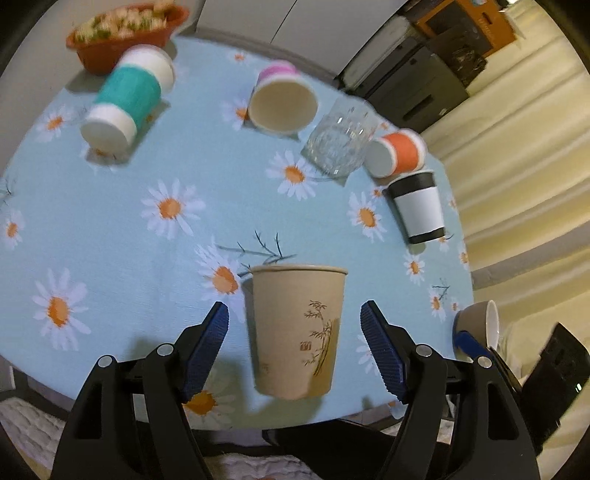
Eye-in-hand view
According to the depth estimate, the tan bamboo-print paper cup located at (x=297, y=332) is 5.0 in from the camera.
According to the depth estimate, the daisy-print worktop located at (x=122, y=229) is 5.6 in from the camera.
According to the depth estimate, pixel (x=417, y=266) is 11.8 in from the camera.
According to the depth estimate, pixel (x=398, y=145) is 10.7 in from the camera.
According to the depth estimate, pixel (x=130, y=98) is 4.7 in from the camera.
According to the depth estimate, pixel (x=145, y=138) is 6.7 in from the camera.
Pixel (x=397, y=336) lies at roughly 3.3 in from the camera.
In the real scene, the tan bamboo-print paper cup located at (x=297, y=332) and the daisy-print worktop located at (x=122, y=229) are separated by 6.1 in, point to point.
